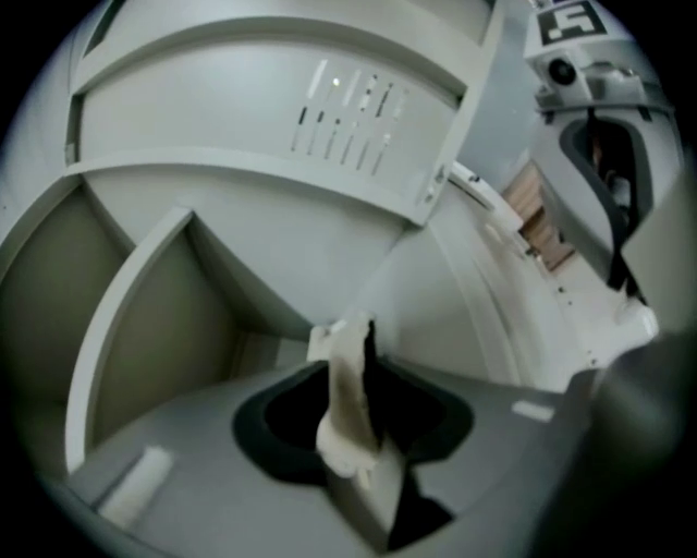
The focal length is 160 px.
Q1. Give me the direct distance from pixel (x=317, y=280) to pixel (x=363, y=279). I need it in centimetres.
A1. 4.9

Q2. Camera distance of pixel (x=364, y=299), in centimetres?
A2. 17.0

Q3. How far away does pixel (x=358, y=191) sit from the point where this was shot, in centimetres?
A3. 9.1

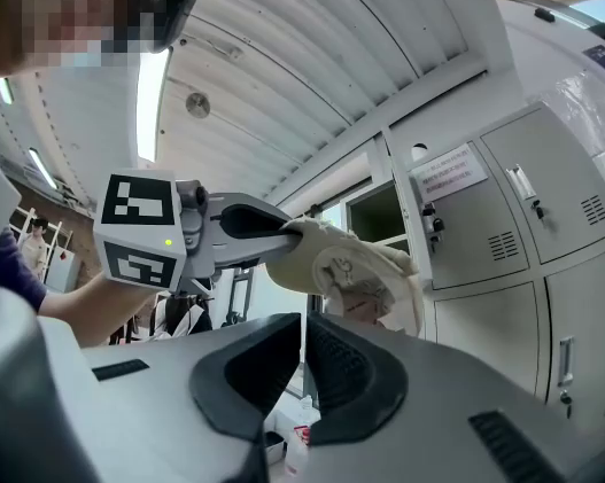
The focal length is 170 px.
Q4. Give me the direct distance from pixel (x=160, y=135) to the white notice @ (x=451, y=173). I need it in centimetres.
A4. 257.4

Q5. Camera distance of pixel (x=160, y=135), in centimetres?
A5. 146.1

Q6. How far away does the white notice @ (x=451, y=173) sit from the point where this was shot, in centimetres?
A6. 41.0

